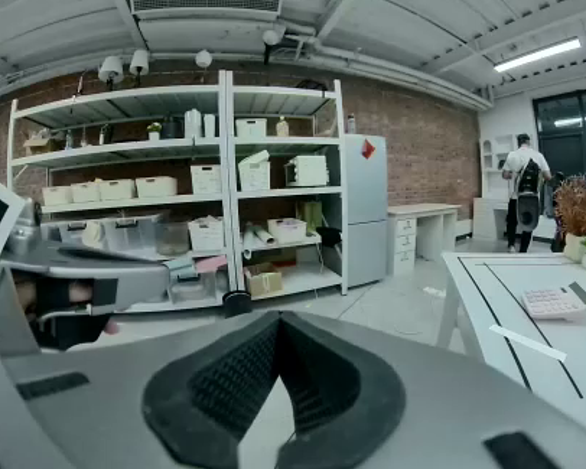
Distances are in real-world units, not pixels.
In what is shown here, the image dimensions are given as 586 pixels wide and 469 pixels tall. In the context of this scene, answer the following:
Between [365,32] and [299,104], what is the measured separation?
54.85 inches

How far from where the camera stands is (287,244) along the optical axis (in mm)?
1738

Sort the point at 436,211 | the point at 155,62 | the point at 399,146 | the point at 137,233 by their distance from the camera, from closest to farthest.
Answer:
the point at 137,233 → the point at 155,62 → the point at 436,211 → the point at 399,146

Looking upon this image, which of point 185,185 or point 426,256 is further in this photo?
point 426,256

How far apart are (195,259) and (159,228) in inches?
13.83

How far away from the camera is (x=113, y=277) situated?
118mm

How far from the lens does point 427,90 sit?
2570 mm

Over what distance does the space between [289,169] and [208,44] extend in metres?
1.556

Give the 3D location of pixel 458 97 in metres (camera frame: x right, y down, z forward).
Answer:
(2.785, -2.158, 2.649)

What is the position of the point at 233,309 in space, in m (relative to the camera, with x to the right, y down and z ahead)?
(-0.452, 0.582, 1.603)

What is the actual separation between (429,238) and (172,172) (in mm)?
3203

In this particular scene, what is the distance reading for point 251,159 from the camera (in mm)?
1552

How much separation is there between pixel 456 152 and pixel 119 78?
4.768 metres

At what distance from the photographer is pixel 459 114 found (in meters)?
3.037

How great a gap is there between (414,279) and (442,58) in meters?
3.047

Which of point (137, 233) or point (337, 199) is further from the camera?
point (337, 199)

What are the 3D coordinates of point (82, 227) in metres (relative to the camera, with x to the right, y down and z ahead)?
(-1.600, -0.002, 1.250)

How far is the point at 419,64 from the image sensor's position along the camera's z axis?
2.436 m

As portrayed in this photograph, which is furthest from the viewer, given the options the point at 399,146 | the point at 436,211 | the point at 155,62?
the point at 399,146

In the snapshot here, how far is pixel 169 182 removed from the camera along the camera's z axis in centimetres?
145.9

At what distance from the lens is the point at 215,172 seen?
4.953 feet

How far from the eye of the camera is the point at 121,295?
0.412ft

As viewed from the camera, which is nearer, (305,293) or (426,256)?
(305,293)
